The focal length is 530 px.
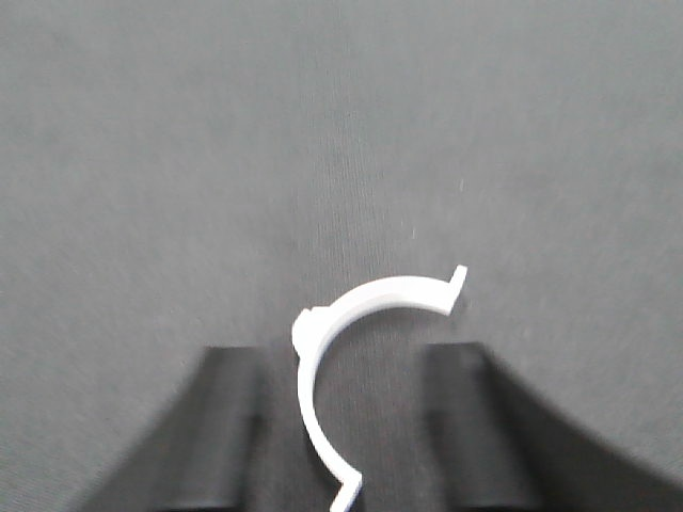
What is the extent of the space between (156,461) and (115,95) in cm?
41.5

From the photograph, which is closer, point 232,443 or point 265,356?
point 232,443

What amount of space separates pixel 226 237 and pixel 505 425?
25.5 centimetres

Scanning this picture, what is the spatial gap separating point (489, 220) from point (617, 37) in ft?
0.863

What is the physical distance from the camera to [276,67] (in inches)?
17.20

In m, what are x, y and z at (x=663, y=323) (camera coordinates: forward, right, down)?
(0.298, 0.180, 0.048)

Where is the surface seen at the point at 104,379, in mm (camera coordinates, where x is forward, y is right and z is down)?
(308, -137, 81)

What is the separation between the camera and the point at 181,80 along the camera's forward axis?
0.446m

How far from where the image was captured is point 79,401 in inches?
11.98

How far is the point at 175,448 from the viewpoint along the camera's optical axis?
81 millimetres

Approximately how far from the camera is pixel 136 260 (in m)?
0.321

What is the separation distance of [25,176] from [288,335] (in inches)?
8.50

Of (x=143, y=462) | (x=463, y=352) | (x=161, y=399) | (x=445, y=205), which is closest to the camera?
(x=143, y=462)

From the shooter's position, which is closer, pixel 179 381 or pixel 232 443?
pixel 232 443

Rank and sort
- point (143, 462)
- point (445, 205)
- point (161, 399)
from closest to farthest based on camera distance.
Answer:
point (143, 462) < point (161, 399) < point (445, 205)

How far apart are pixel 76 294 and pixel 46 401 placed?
0.204 feet

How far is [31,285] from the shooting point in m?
0.298

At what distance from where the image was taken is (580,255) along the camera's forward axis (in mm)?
323

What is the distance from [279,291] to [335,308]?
0.115ft

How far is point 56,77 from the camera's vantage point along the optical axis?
1.391 feet

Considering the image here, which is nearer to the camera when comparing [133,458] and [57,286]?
[133,458]

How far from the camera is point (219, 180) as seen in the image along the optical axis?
13.76 inches

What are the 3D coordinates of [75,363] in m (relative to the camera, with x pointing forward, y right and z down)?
(0.308, -0.154, 0.072)
